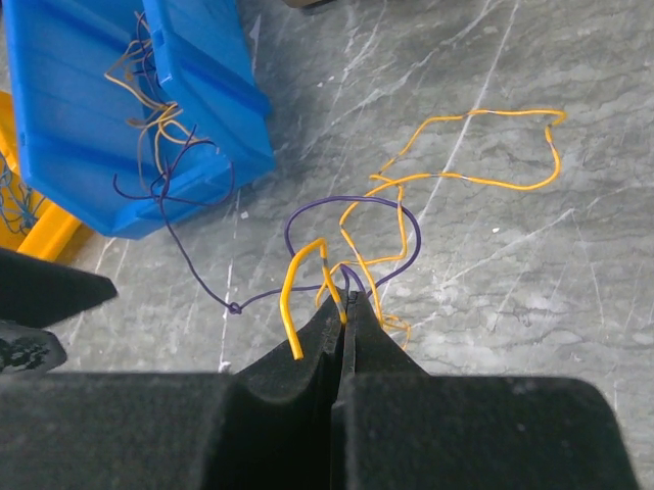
**Question:** Need to know how much deeper the spot at (71, 101) is than the spot at (616, 232). Report lengths in inches. A rough figure will do.
**Answer:** By about 5 inches.

**Question:** Tell me the distance from the camera to the spot at (338, 261). Report lengths in inches. A rough figure will do.
**Answer:** Somewhere near 13 inches.

**Question:** Guess how far the spot at (546, 29) is from the lens. Report lengths in inches. A rough figure will do.
**Answer:** Estimated at 11 inches.

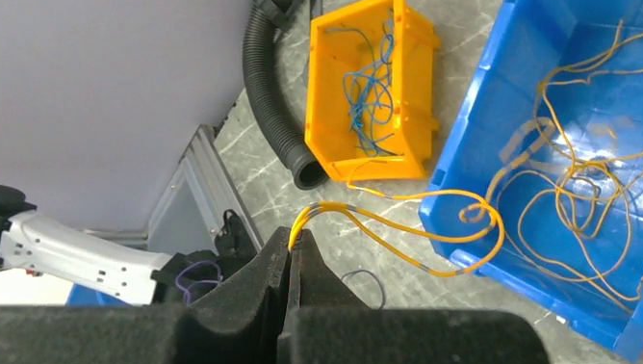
**Question:** Need to know how much deeper the spot at (641, 111) is than the spot at (419, 318). Report lengths in inches. A rough figure will do.
**Answer:** By about 11 inches.

**Question:** Tell me the distance from the camera to the spot at (560, 2). Report lengths in inches. A rough figure will do.
**Answer:** Somewhere near 13 inches.

**Question:** Guess how far the spot at (428, 268) is from the lens. Report lengths in inches. A rough figure will do.
**Answer:** Estimated at 17 inches.

